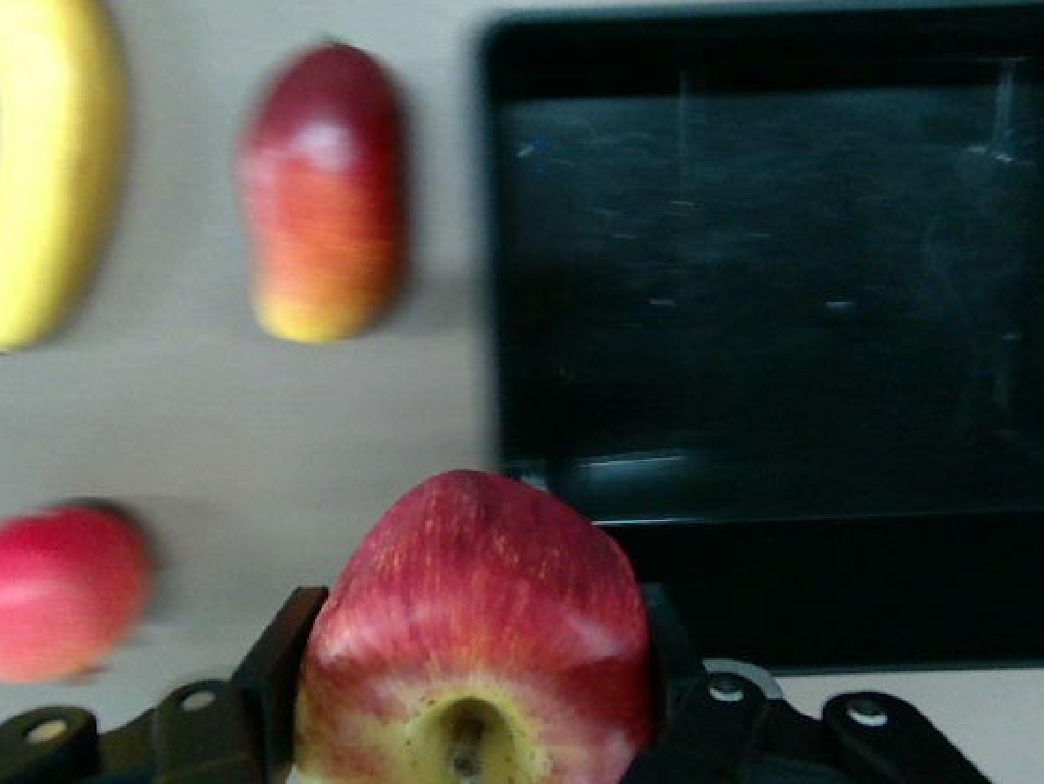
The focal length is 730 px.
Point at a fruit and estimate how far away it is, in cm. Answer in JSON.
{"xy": [478, 644], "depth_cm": 12.1}
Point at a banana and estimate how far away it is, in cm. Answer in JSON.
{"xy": [49, 57], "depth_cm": 27.7}
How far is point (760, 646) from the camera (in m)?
0.299
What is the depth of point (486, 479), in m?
0.168
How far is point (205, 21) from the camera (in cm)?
30.4
